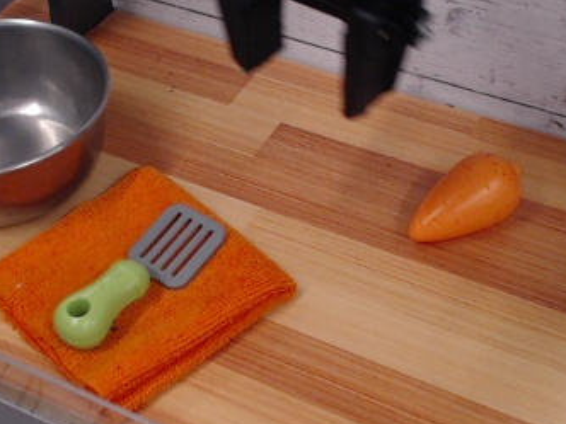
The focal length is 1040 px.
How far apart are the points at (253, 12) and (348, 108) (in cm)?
5.8
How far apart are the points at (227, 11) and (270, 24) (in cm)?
2.4
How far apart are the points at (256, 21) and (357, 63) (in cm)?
5.9
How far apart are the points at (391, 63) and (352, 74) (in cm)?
2.4
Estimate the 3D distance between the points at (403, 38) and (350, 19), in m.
0.021
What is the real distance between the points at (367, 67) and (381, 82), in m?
0.027
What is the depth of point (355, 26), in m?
0.380
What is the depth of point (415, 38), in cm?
37.9
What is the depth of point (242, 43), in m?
0.429
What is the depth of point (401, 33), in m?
0.380
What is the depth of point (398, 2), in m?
0.378
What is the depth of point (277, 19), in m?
0.441
